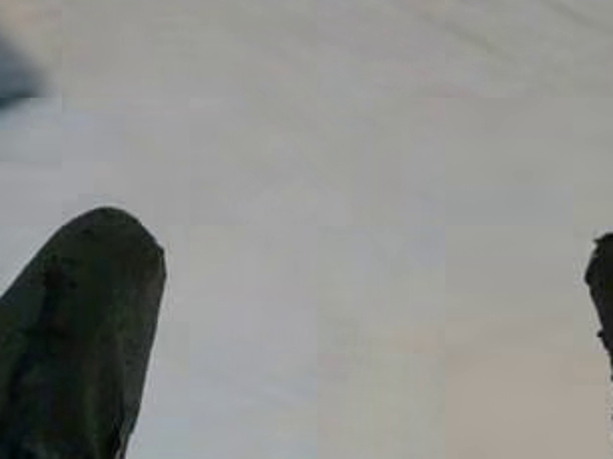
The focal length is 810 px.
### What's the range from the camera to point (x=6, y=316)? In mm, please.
75 millimeters.

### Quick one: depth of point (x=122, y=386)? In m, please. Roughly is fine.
0.08 meters.

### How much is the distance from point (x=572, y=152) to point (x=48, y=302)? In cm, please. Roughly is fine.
51 centimeters.

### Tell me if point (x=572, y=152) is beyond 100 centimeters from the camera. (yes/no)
No.

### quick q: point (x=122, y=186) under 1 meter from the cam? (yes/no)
Yes.

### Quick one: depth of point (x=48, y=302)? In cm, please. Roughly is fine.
8 centimeters.

